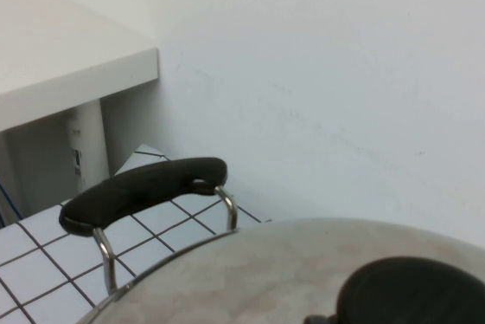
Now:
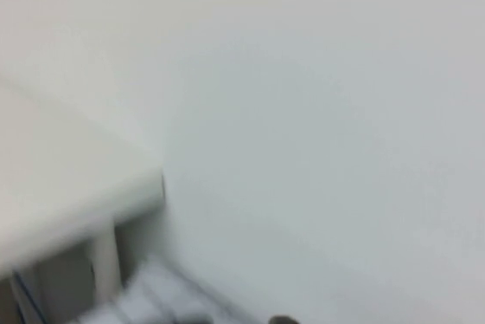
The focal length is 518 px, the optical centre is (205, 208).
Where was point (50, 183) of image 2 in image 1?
[29, 44]
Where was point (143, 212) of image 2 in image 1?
[134, 92]
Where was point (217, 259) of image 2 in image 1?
[216, 141]
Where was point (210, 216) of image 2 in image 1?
[211, 90]
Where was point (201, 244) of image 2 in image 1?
[198, 126]
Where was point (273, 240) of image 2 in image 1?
[283, 113]
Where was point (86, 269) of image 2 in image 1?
[70, 155]
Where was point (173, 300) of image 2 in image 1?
hidden
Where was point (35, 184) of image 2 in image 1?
[12, 44]
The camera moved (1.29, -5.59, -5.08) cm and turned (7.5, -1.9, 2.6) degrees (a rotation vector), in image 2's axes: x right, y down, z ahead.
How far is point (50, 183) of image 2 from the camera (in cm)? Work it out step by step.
Same point in image 1: (29, 44)
Lens distortion: small
With the camera's turn undone = (29, 44) rotated by (-7.5, 1.9, -2.6) degrees = (48, 125)
Parallax in y = 125 − 183 = -58 px
Pixels from centre = 125 − 208 = -83 px
Depth = (focal length × move down − pixels from centre × move ahead) ÷ parallax = (518 × (-5.59) − (-83) × (-5.08)) ÷ (-58) = (-2895.62 − 421.64) ÷ (-58) = -3317.26 ÷ (-58) = 57.2 cm
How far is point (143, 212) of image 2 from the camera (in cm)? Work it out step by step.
Same point in image 1: (134, 92)
Lens distortion: small
With the camera's turn undone = (134, 92) rotated by (-7.5, 1.9, -2.6) degrees = (149, 165)
Parallax in y = 165 − 212 = -47 px
Pixels from centre = 165 − 208 = -43 px
Depth = (focal length × move down − pixels from centre × move ahead) ÷ parallax = (518 × (-5.59) − (-43) × (-5.08)) ÷ (-47) = (-2895.62 − 218.44) ÷ (-47) = -3114.06 ÷ (-47) = 66.3 cm
